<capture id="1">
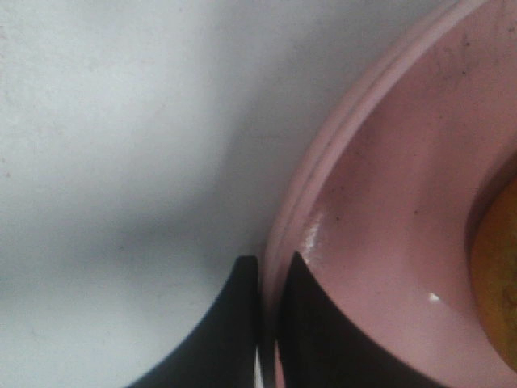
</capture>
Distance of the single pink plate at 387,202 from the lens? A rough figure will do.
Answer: 13 cm, roughly.
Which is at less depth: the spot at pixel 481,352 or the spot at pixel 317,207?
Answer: the spot at pixel 317,207
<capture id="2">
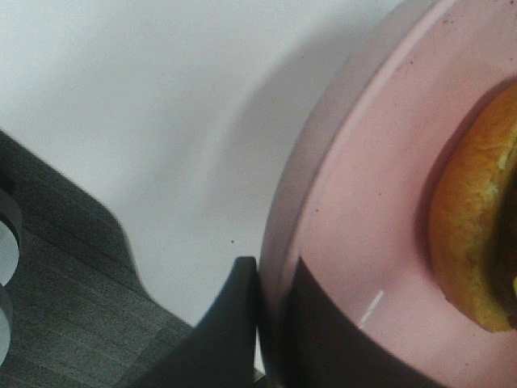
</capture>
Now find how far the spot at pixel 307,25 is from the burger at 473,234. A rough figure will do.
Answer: Roughly 14 cm.
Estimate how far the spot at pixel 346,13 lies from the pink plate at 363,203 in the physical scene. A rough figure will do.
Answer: Just about 14 cm.
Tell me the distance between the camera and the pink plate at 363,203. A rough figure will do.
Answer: It's roughly 12 cm from the lens.
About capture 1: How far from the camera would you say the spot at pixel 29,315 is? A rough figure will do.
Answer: It's about 12 cm away.
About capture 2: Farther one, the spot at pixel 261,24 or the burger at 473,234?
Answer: That's the spot at pixel 261,24.
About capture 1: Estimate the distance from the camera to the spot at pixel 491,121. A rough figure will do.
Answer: Depth: 13 cm.
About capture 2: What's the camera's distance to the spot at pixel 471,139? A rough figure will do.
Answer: Estimated at 13 cm.
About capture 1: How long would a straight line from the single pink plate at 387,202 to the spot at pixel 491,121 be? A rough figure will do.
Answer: Best guess: 4 cm.
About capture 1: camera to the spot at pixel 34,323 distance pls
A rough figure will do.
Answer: Maybe 12 cm.
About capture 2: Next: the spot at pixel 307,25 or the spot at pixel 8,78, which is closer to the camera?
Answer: The spot at pixel 8,78, I think.
